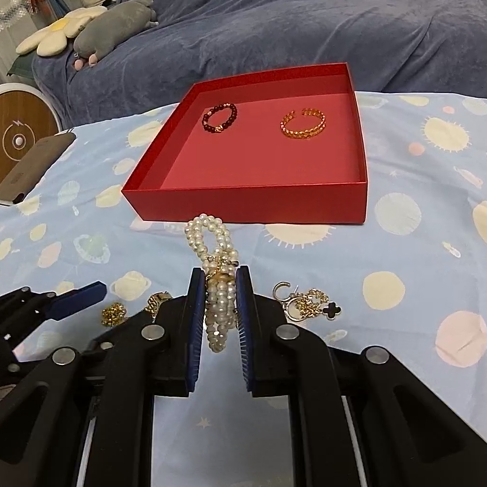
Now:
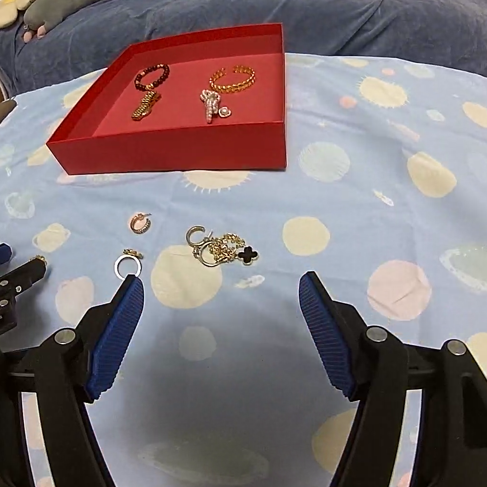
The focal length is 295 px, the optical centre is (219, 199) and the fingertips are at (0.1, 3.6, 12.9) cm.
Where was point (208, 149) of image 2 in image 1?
[291, 205]
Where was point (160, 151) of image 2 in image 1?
[242, 205]
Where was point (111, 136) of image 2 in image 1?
[194, 190]
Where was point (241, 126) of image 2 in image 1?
[325, 186]
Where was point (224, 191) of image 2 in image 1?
[308, 246]
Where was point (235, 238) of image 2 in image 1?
[320, 294]
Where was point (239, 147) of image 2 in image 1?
[322, 205]
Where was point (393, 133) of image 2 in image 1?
[459, 182]
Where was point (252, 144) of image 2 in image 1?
[335, 202]
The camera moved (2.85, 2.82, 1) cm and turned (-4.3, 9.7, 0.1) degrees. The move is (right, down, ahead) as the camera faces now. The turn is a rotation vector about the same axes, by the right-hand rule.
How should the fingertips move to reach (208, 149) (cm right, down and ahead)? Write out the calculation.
Match in image 1: (291, 205)
Lens distortion: small
Corrected for the turn = (291, 205) rotated by (4.3, -9.7, -0.1) degrees = (240, 183)
Disparity in y = 183 - 149 = 34 px
Pixels from centre = 183 - 199 = -16 px
Depth = (focal length × move down - pixels from centre × move ahead) / disparity = (295 × 2.82 - (-16) × 1) / 34 = (831.9 - (-16)) / 34 = 847.9 / 34 = 24.9 cm
Right of the camera = (x - centre x) × depth / focal length = (208 - 219) × 24.9 / 295 = -0.9 cm
Down from the camera = (y - centre y) × depth / focal length = (149 - 199) × 24.9 / 295 = -4.2 cm
Offset = (right, down, depth) - fingertips = (-0.9, -4.2, 24.9) - (0.1, 3.6, 12.9) = (-1.0, -7.8, 12.0) cm
Would closing now pinch that exact spot? no
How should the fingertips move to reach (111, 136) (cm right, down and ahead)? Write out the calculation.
Match in image 1: (194, 190)
Lens distortion: too large to triangulate
Depth by eye ≈ 24.4 cm
Right of the camera ≈ -9.5 cm
Down from the camera ≈ -5.5 cm
Offset = (right, down, depth) - fingertips = (-9.5, -5.5, 24.4) - (0.1, 3.6, 12.9) = (-9.6, -9.1, 11.5) cm
Would closing now pinch that exact spot? no
